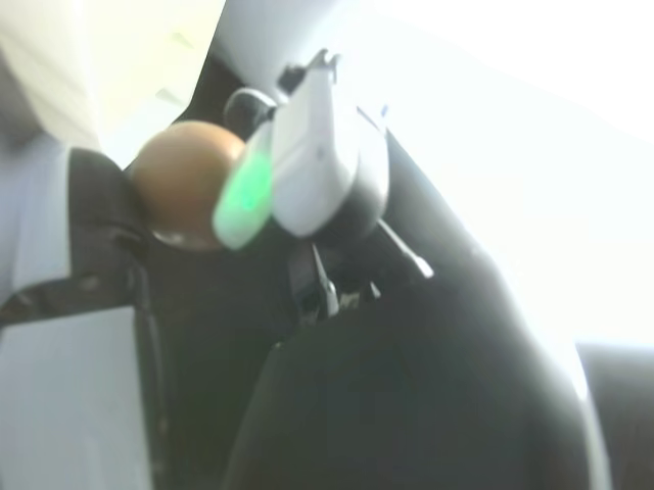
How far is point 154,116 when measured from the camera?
38.9cm
